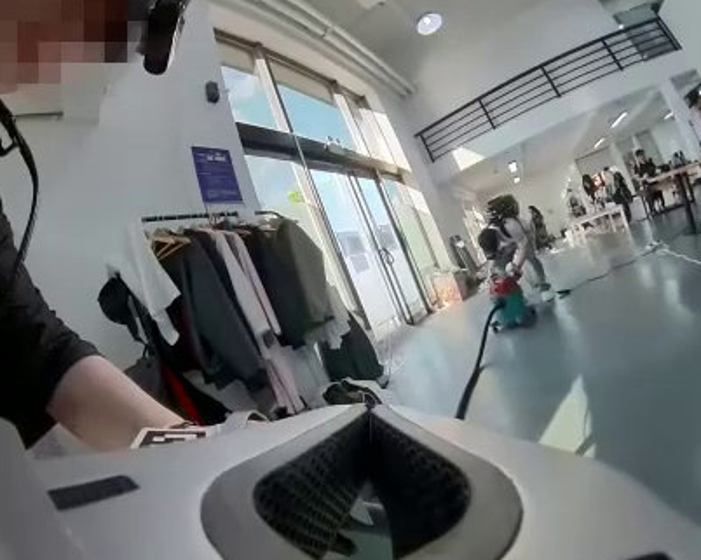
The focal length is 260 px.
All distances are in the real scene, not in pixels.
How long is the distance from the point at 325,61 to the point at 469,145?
3.330 meters

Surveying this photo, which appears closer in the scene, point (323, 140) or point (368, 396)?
point (368, 396)

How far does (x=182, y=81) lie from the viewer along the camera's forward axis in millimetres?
1648

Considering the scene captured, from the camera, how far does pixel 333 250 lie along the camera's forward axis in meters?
2.890

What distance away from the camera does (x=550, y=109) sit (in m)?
3.830

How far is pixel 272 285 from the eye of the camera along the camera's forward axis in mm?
1301

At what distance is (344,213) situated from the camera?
3.262 meters

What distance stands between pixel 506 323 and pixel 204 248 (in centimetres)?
234.0

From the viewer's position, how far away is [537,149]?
5042 mm

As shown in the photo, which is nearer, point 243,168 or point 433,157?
point 243,168

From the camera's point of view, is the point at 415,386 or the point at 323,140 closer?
the point at 415,386

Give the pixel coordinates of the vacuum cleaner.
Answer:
(515, 300)

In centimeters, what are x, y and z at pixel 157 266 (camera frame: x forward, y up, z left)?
(106.2, 6.3, 87.0)

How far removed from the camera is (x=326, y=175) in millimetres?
3240

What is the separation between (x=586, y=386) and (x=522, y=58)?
635.4 cm

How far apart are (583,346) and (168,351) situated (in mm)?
2262

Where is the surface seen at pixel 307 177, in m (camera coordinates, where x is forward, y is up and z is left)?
(2.887, 1.166, 0.494)

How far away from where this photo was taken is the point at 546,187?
23.815 ft
